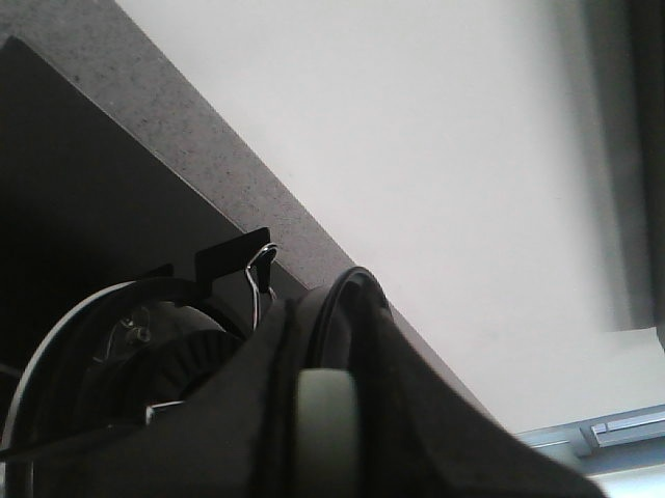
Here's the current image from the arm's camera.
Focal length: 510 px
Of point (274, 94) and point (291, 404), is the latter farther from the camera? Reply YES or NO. NO
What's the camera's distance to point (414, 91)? About 0.405 metres
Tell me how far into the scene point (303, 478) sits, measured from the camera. About 0.081 metres
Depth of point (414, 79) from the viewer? About 0.395 metres
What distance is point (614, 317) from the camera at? About 0.725 metres
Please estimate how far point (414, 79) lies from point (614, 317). About 0.529 metres
